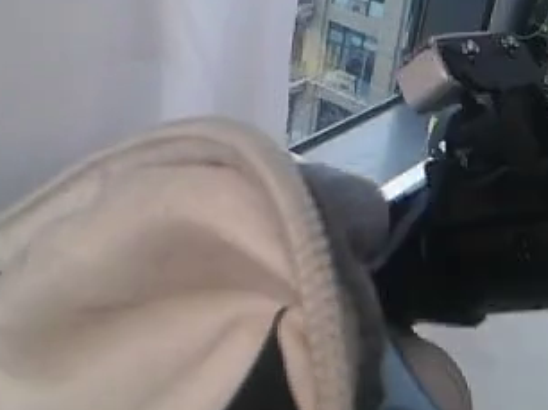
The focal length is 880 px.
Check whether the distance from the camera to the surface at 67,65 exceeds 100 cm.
No
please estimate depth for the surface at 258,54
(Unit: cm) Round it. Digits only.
96
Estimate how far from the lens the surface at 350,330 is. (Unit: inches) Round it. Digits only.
4
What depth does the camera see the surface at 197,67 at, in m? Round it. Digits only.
0.90
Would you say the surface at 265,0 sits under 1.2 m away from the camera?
Yes
